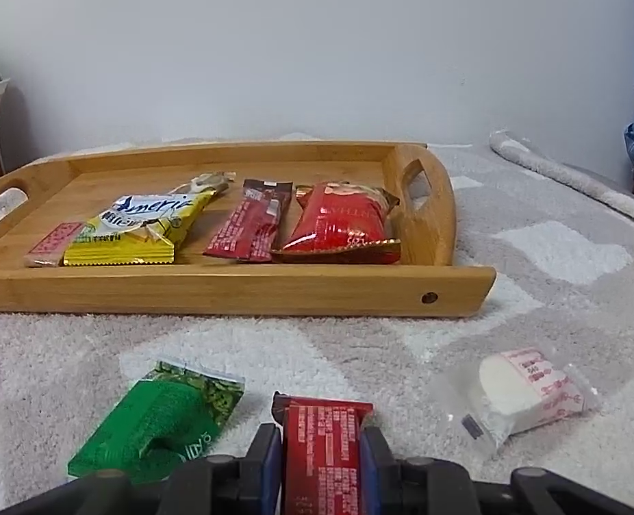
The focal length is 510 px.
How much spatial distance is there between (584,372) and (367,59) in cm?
54.7

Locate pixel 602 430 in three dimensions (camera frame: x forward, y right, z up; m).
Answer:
(0.183, 0.121, -0.070)

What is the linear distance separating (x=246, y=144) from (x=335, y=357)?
0.961 ft

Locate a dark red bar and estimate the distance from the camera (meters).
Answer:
(324, 493), 0.122 meters

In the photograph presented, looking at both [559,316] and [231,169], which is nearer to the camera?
[559,316]

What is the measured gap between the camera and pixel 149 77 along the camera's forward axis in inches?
27.41

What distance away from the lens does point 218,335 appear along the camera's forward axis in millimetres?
244

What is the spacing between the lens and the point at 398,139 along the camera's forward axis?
0.698 m

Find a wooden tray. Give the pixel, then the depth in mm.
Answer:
(190, 291), 249 mm

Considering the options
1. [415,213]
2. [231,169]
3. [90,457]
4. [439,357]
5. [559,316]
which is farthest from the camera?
[231,169]

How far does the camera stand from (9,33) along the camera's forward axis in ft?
2.206

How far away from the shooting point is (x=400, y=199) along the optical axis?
1.179ft

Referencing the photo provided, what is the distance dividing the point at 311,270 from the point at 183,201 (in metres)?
0.123

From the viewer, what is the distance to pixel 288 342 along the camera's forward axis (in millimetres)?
240

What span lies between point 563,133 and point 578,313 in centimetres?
49.5

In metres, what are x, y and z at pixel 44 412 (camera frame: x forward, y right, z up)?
(0.201, -0.125, -0.068)

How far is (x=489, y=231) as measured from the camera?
0.348m

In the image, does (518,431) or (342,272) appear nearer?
(518,431)

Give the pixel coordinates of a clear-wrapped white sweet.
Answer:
(522, 397)

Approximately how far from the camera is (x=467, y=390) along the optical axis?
205 mm
